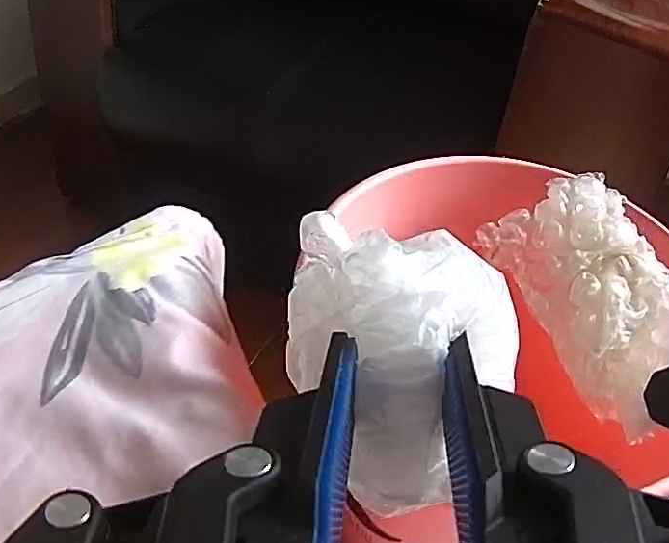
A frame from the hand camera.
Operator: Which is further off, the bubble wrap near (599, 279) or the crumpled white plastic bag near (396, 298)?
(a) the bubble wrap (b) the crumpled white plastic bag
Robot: a
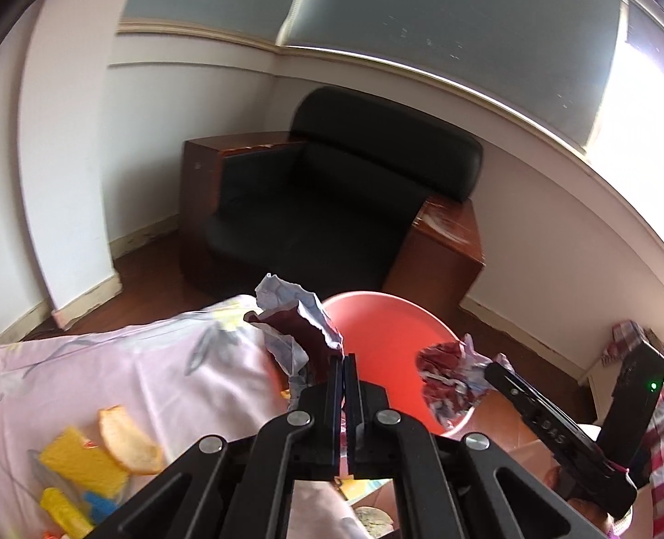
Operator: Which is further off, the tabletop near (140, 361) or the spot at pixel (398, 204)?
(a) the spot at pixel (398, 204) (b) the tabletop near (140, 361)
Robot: a
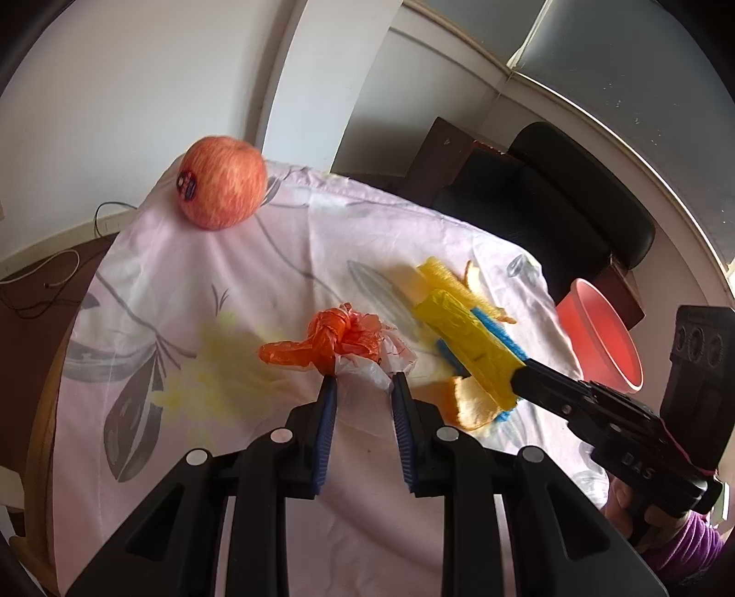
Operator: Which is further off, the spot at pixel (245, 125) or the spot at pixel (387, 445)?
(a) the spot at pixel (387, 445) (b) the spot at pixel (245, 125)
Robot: b
